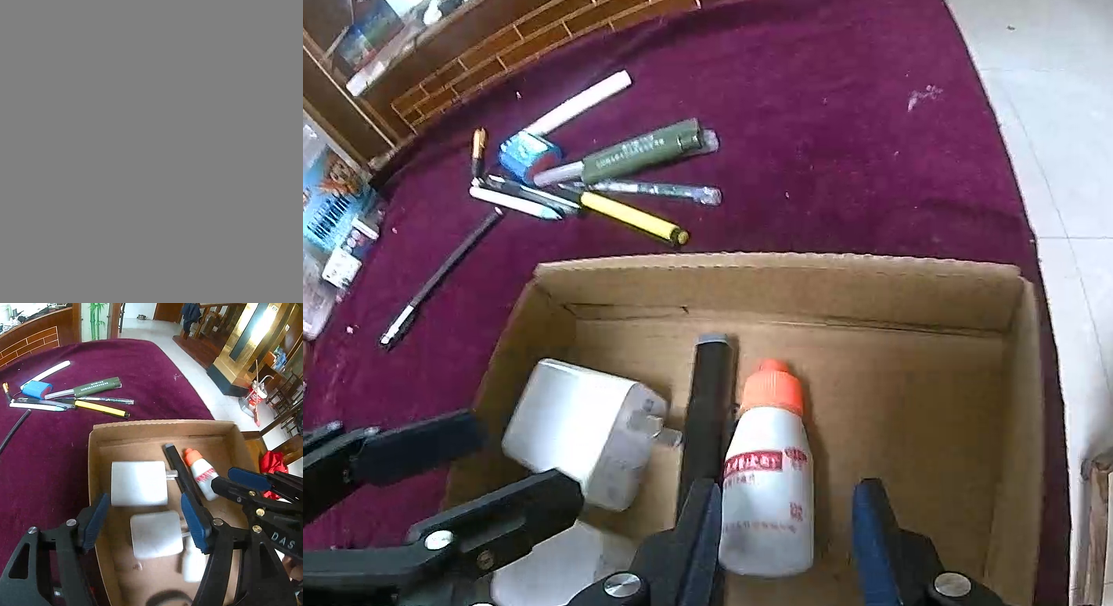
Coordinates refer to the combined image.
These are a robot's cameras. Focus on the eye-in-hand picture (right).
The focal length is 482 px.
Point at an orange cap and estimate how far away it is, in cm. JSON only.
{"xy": [772, 388], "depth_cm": 16.1}
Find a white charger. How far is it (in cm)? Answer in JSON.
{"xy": [586, 443], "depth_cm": 16.1}
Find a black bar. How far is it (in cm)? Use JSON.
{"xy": [710, 409], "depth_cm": 17.1}
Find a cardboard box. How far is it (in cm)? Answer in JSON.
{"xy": [776, 263], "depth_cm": 15.7}
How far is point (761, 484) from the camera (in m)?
0.136
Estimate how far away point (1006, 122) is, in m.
1.184
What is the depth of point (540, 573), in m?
0.149
